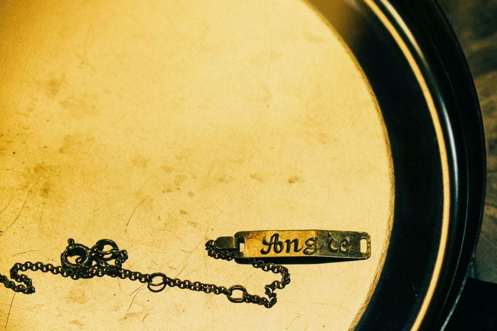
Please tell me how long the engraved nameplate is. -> 3.0 centimeters
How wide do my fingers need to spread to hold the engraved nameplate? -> 0.6 centimeters
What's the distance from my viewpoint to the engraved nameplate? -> 23.4 centimeters
